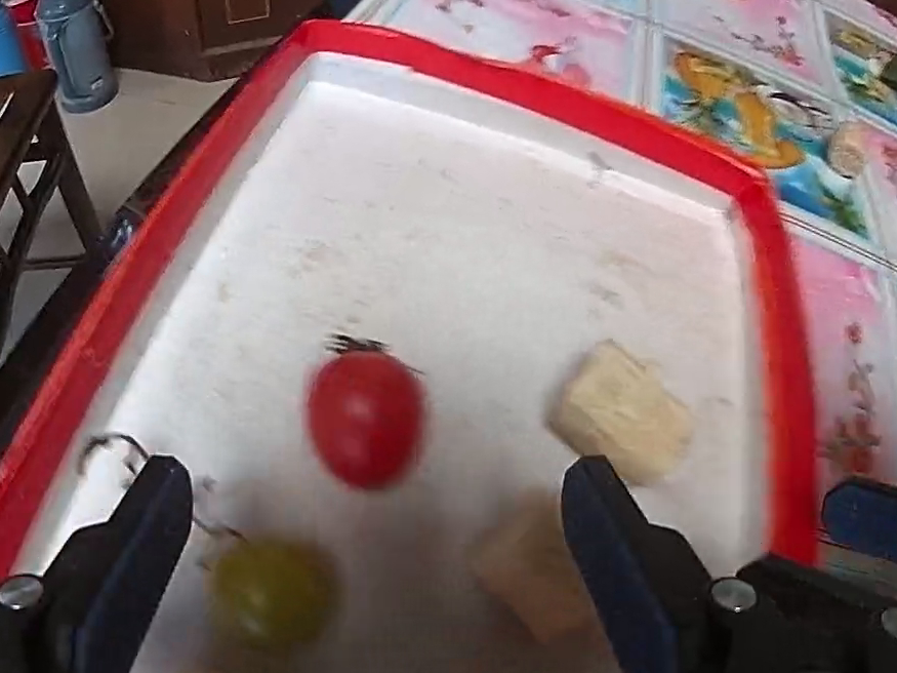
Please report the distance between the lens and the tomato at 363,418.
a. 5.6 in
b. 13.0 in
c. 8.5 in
a.
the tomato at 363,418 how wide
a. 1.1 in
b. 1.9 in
a.
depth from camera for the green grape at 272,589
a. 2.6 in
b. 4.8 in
b.
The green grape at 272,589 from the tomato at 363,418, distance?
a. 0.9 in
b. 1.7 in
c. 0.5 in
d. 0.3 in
b.
